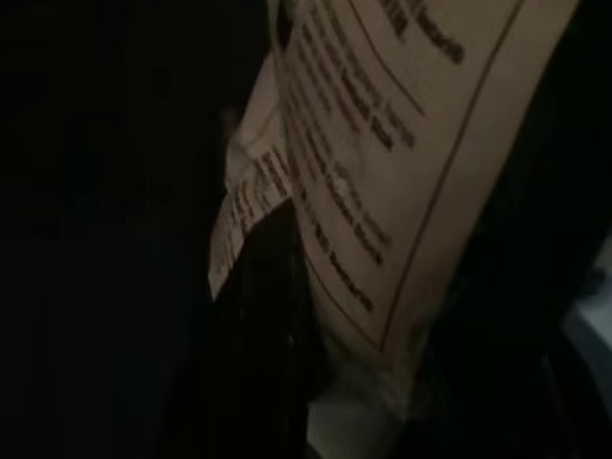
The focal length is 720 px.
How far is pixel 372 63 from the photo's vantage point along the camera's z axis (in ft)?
0.203

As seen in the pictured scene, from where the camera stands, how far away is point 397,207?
2.44 inches

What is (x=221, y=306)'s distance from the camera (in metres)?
0.078

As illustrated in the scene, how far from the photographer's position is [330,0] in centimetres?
6.8

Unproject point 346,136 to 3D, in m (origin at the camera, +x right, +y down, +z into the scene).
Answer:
(0.004, -0.009, 0.067)

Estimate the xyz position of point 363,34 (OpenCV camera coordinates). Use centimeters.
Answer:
(0.5, -1.8, 6.3)

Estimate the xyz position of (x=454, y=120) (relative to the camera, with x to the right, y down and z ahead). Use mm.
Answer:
(12, -9, 56)

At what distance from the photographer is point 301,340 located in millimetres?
74

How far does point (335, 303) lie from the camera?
0.243 feet

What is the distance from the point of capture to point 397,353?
0.070m

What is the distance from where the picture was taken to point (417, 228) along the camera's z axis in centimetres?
6.1

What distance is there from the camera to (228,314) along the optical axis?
0.250 ft
